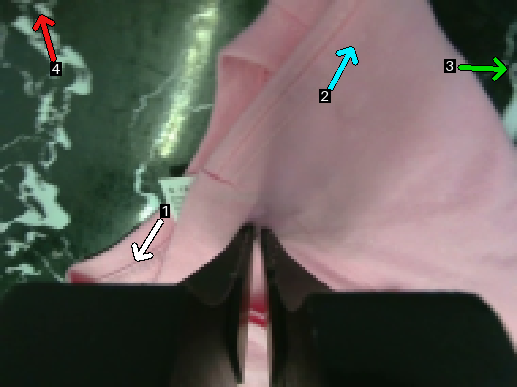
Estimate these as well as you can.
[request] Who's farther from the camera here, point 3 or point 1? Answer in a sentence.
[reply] Given point 3 and point 1, the farther one from the lens is point 1.
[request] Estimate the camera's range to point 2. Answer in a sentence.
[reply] Along the camera's viewing axis, point 2 is 10.2 cm out.
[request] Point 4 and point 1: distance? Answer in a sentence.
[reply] The vector from point 4 to point 1 has a length of 11.3 cm.
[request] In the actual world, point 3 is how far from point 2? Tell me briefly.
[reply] Straight-line distance, point 3 to point 2: 4.9 cm.
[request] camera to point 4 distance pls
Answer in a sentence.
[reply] From the viewpoint of this photo, point 4 is 10.9 cm away.
